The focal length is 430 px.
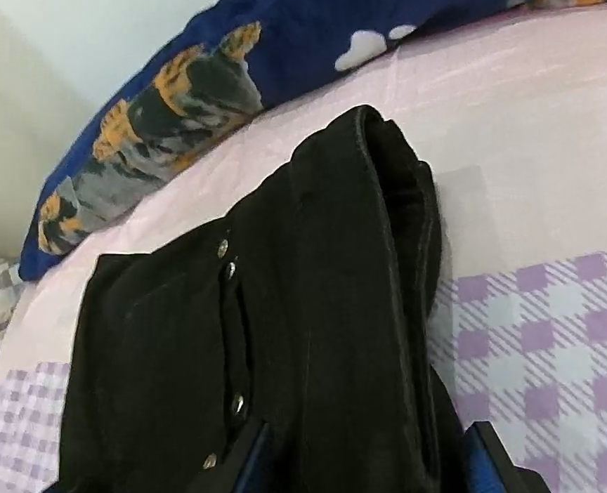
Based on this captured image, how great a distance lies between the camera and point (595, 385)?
0.383 feet

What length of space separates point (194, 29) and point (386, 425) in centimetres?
39.9

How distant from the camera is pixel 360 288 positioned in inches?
4.95

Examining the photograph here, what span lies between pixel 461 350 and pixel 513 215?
0.069 m

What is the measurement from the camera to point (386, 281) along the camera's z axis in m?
0.121

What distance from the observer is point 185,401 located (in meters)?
0.188

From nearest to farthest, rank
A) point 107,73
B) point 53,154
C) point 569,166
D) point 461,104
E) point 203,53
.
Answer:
1. point 569,166
2. point 461,104
3. point 203,53
4. point 107,73
5. point 53,154

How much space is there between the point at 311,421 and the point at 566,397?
0.288 feet

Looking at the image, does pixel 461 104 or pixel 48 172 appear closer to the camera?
pixel 461 104

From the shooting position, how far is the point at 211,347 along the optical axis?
189mm

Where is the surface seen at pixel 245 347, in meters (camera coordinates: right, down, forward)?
(-0.024, 0.040, 0.171)

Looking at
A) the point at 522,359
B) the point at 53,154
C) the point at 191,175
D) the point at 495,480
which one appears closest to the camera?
the point at 495,480

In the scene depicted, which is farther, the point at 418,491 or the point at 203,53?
the point at 203,53

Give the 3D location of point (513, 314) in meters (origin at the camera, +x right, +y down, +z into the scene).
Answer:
(0.081, 0.025, 0.152)

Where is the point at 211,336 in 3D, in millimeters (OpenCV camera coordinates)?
(-43, 40, 193)

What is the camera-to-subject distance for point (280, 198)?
18.2 centimetres

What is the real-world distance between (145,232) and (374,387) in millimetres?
350

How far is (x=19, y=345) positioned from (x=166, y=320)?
40.8 cm

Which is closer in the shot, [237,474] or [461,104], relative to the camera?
[237,474]

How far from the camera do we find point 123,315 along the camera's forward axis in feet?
0.855

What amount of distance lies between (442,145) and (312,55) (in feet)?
0.513

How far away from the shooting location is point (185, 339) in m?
0.208

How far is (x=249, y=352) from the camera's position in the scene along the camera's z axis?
0.550 ft
